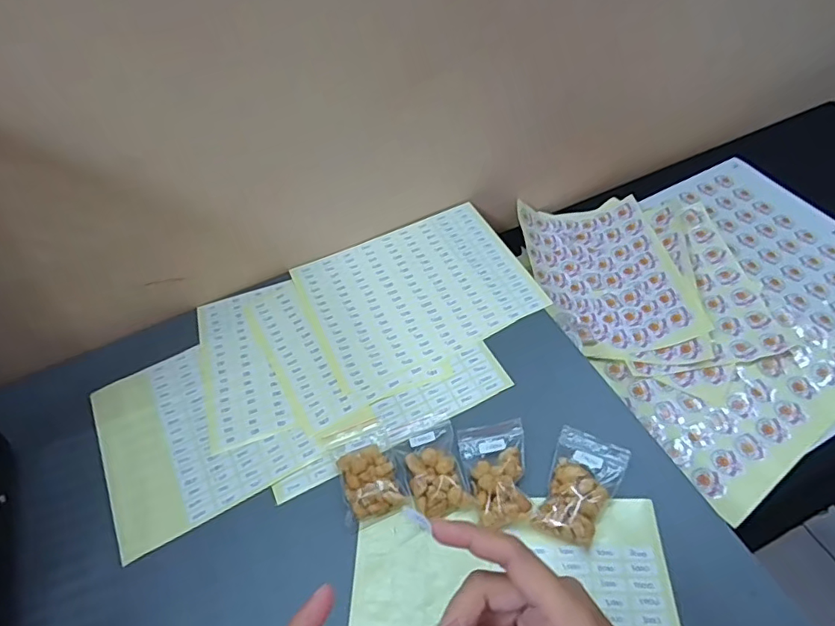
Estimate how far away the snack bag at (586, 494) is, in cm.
37.5
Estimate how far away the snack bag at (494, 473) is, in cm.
38.4
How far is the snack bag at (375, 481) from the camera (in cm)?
39.8
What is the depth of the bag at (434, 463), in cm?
39.5
